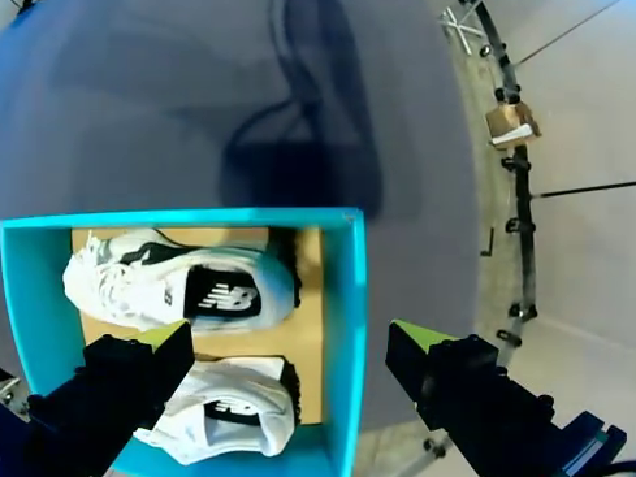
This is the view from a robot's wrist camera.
- the surface at 85,307 z-depth: 22.6 cm
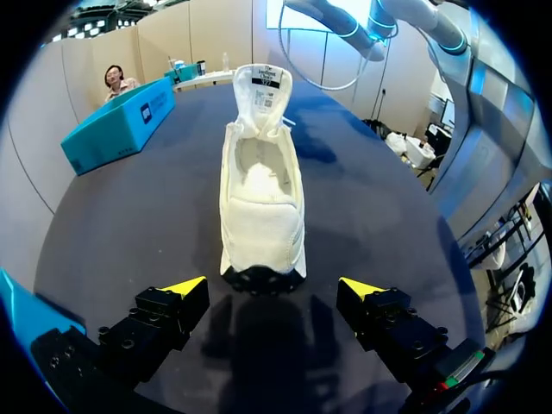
- the surface at 247,297 z-depth: 17.5 cm
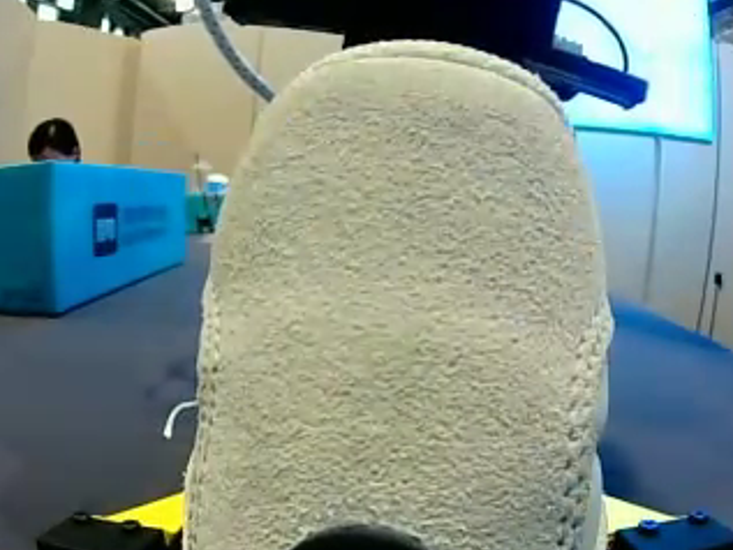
- the surface at 442,225 z-depth: 7.5 cm
